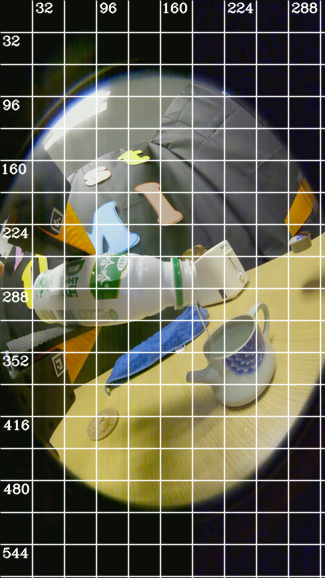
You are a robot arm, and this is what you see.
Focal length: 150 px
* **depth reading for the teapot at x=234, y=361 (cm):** 8.2
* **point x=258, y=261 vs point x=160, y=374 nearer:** point x=160, y=374
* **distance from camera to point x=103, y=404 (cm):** 24.7
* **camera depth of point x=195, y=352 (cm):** 27.0
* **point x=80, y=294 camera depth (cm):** 8.5
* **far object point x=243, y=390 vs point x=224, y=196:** point x=224, y=196
